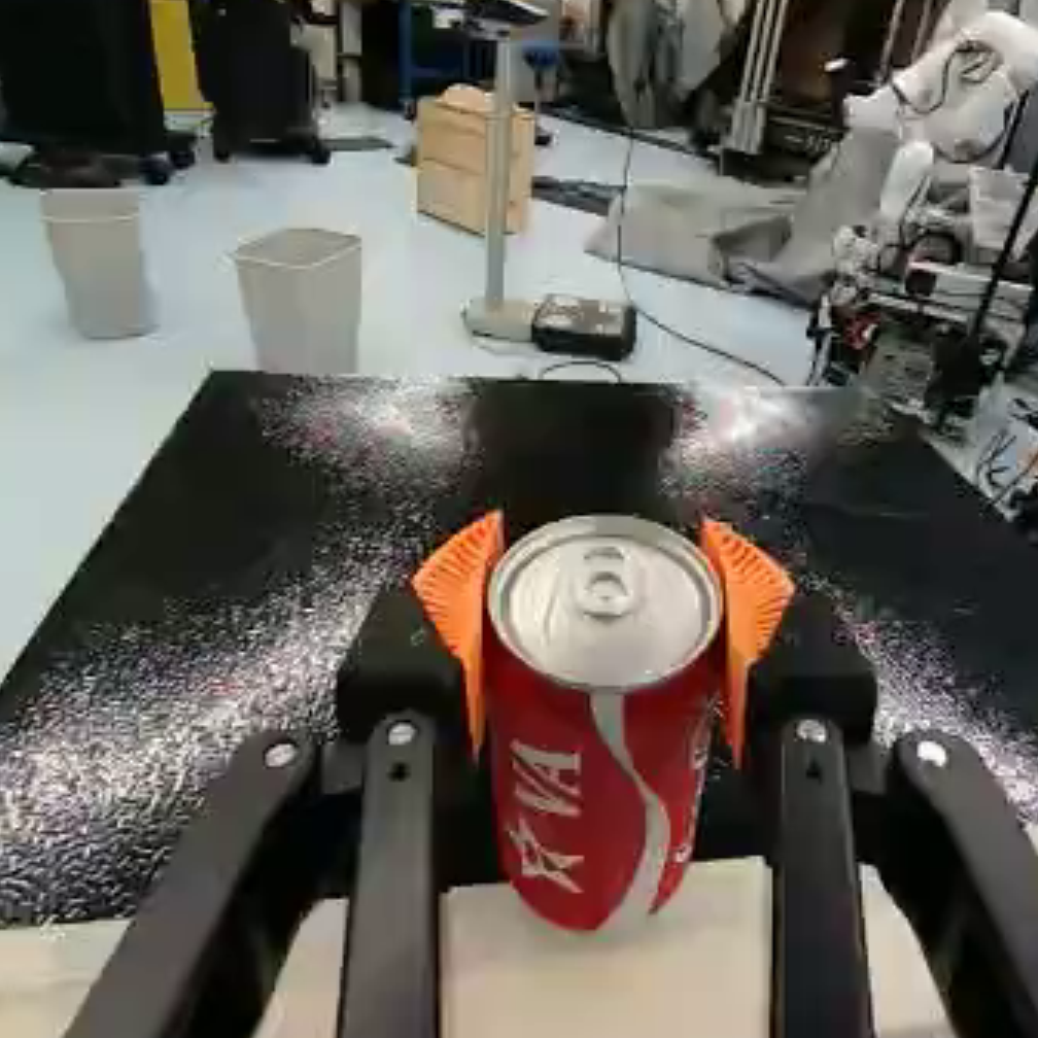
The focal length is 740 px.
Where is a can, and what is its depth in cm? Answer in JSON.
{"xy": [600, 690], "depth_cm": 15.7}
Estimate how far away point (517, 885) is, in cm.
20.9
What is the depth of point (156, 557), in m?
0.33
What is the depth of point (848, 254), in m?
2.34
